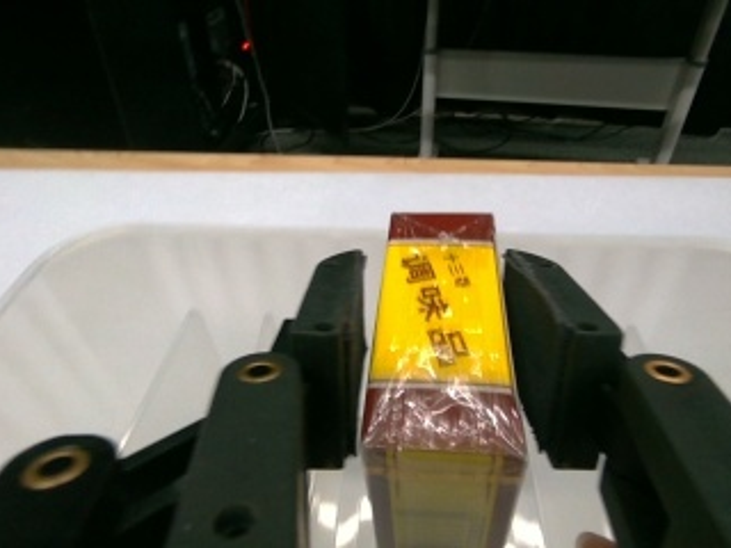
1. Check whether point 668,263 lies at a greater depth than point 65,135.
No
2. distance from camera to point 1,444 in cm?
14.3 cm
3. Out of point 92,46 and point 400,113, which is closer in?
Point 92,46
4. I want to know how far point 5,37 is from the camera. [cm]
111.9 cm
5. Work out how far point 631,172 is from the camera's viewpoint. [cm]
37.9 cm
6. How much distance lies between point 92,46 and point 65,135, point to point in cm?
23.2 cm
